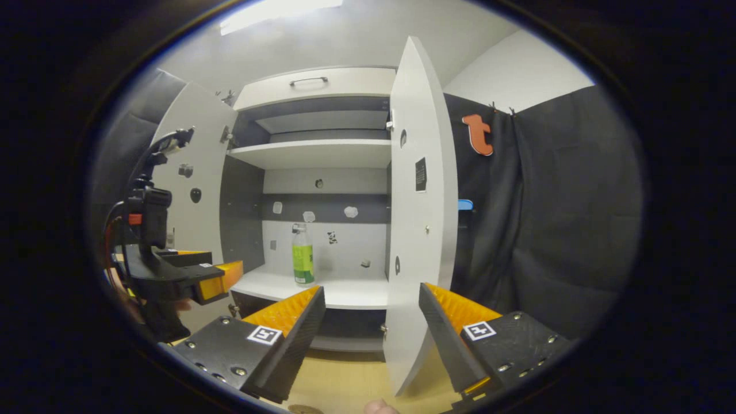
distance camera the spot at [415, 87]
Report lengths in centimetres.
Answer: Around 20.5 centimetres
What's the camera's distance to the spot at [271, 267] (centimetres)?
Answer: Around 63.9 centimetres
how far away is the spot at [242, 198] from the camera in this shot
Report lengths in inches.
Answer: Around 20.1 inches
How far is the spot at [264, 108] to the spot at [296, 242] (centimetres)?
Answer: Around 50.0 centimetres
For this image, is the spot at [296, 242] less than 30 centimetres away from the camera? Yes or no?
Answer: No
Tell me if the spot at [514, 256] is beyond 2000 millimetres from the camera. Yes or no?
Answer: No
